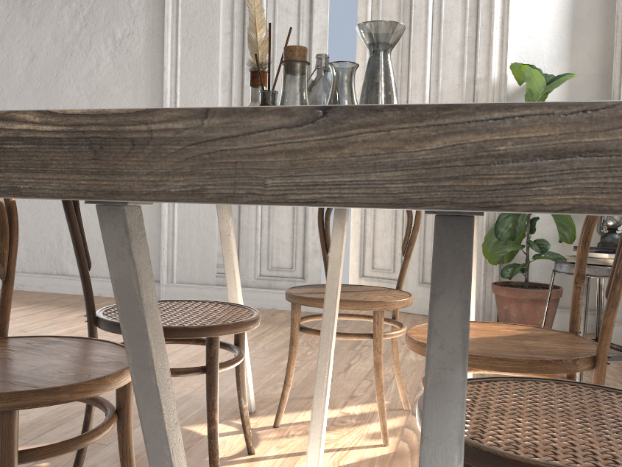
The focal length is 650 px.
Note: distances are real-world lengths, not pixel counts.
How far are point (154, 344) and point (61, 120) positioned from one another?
626 millimetres

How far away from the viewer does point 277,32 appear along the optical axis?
4582 mm

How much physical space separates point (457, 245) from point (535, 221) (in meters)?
3.46

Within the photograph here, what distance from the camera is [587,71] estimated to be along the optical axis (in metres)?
4.06

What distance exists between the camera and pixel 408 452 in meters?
2.00

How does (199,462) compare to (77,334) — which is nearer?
(199,462)

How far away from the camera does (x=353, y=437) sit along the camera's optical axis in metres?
2.11

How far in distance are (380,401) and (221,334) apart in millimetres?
706

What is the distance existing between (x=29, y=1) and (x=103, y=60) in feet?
2.66

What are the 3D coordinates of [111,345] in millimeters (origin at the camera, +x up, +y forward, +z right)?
(-230, 1335, -412)

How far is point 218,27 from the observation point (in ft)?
15.3

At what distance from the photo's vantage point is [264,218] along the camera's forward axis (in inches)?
183

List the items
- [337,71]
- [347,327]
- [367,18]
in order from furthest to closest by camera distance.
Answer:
1. [367,18]
2. [347,327]
3. [337,71]

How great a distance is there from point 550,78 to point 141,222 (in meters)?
3.56

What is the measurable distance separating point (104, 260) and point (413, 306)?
234cm

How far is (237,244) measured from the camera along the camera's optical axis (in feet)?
15.5

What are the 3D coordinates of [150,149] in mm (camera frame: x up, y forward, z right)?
(26, 205, -51)

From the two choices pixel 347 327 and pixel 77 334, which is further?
pixel 347 327

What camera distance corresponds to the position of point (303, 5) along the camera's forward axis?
453cm

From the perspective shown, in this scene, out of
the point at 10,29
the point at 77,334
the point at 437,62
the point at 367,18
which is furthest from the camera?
the point at 10,29

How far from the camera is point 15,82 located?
509cm

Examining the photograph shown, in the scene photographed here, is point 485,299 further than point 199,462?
Yes

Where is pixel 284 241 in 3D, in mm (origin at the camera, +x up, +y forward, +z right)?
(-60, 4629, -189)
